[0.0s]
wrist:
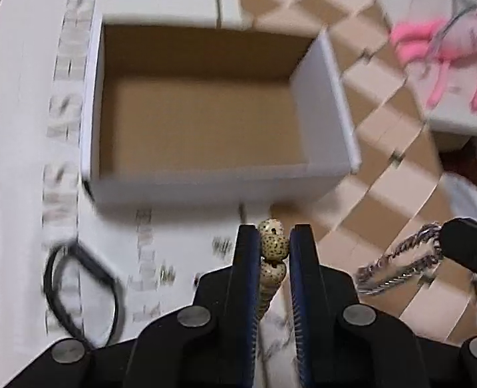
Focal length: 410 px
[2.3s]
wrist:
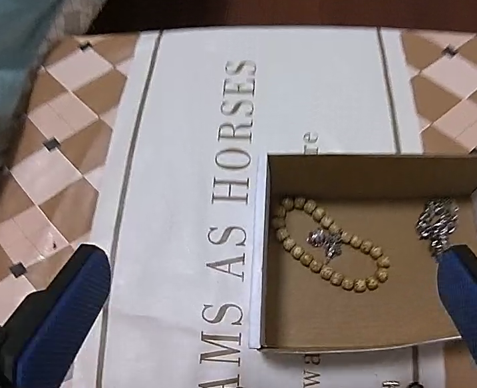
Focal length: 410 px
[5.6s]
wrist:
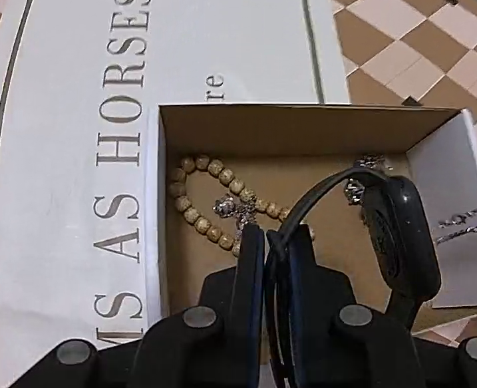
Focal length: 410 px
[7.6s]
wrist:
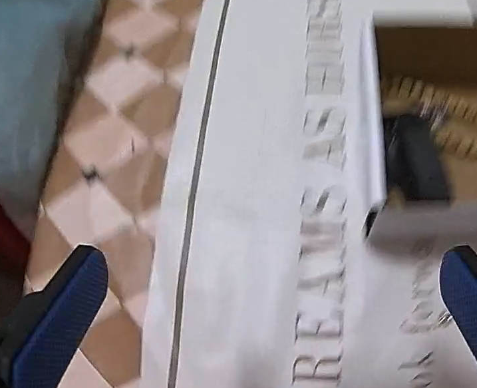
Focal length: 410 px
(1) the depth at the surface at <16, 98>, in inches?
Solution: roughly 10.8 in
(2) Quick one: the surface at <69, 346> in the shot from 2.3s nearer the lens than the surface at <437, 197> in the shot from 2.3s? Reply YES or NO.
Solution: YES
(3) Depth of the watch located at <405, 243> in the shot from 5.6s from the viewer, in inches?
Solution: roughly 4.1 in
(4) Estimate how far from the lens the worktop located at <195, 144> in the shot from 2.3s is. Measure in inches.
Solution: roughly 13.5 in
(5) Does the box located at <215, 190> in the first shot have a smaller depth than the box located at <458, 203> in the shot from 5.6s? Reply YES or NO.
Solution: NO
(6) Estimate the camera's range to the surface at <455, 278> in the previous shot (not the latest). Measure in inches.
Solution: roughly 8.9 in
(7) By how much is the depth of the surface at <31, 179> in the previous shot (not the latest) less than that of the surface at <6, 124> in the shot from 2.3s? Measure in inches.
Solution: 4.2 in
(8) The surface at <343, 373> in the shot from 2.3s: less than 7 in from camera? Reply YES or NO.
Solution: NO
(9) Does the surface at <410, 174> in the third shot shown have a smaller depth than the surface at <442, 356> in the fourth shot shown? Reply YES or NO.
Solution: NO
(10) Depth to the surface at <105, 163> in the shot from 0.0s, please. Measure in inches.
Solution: roughly 11.9 in
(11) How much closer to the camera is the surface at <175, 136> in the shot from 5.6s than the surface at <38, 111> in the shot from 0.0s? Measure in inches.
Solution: 3.2 in
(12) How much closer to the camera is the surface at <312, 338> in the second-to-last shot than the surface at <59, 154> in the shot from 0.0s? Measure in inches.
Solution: 8.4 in
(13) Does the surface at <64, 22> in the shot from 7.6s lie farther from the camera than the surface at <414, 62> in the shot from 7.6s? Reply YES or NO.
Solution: YES
